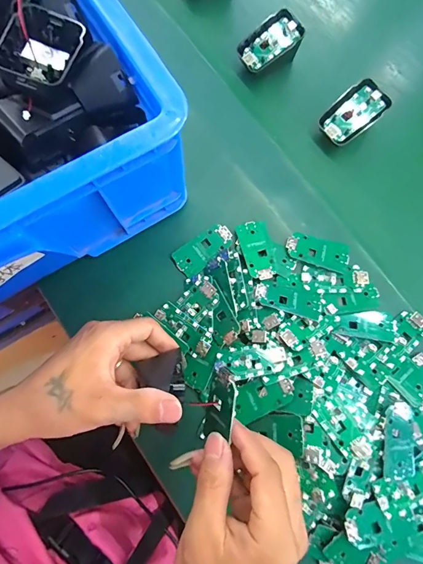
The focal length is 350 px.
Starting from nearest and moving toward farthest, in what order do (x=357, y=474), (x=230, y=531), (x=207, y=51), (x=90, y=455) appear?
(x=230, y=531), (x=357, y=474), (x=90, y=455), (x=207, y=51)

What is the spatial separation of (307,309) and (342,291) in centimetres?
4.3

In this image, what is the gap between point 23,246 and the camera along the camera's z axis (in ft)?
0.83

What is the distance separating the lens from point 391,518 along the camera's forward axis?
29.6cm

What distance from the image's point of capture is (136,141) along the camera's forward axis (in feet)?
0.75

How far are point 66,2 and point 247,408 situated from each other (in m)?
0.37

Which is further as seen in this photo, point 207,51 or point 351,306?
point 207,51

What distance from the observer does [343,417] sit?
300 millimetres

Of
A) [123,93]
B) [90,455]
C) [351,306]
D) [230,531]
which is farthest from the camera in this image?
[90,455]

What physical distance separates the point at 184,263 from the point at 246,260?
0.06 metres

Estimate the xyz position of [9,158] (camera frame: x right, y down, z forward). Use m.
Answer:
(-0.166, -0.101, 0.287)

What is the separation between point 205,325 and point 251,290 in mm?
56

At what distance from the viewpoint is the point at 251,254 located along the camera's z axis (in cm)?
35.2

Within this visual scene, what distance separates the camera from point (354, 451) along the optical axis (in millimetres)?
286

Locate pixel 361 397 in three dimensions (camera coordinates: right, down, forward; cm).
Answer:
(13.6, 10.6, 31.9)

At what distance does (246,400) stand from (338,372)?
0.288ft

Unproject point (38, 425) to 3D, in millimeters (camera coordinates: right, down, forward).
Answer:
(-117, 97, 236)

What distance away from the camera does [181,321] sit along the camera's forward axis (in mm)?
342

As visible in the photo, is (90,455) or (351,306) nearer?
(351,306)

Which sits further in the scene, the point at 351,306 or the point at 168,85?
the point at 351,306

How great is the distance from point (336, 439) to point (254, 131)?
0.33 m

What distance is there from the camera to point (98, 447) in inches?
15.94

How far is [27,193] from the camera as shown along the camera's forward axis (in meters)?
0.22
